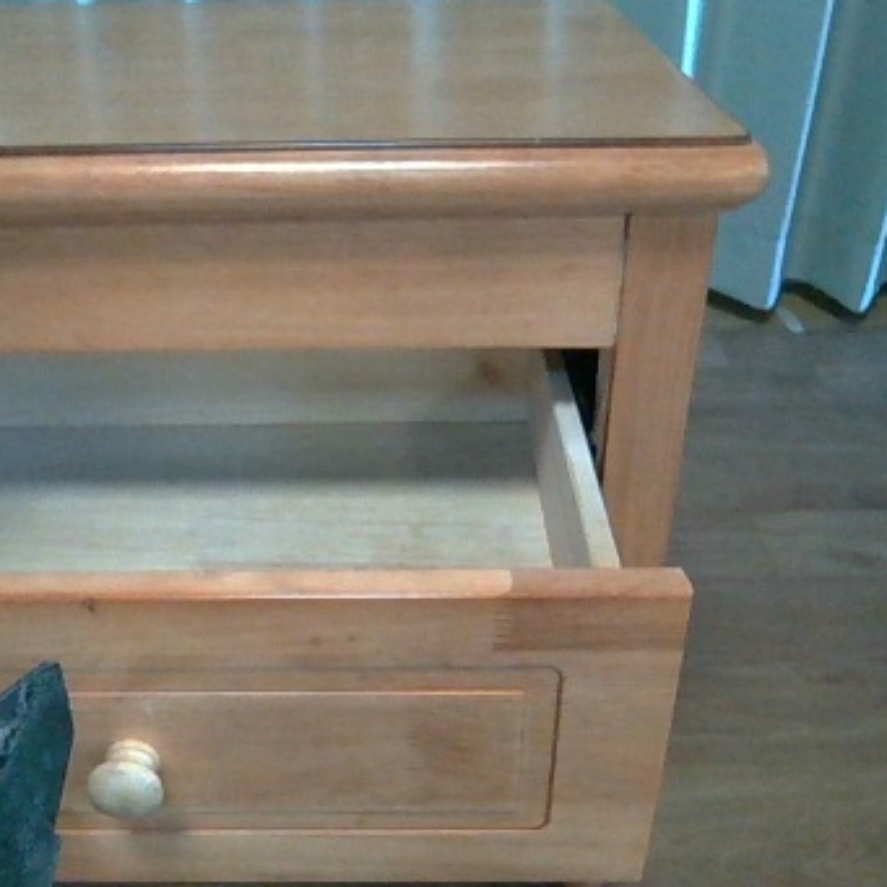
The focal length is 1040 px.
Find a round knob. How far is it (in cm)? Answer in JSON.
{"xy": [126, 789], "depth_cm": 33.6}
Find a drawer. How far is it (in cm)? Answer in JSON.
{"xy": [313, 576], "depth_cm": 32.4}
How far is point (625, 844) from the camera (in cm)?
37.8
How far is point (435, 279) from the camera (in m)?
0.431
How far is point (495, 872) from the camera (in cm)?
38.5
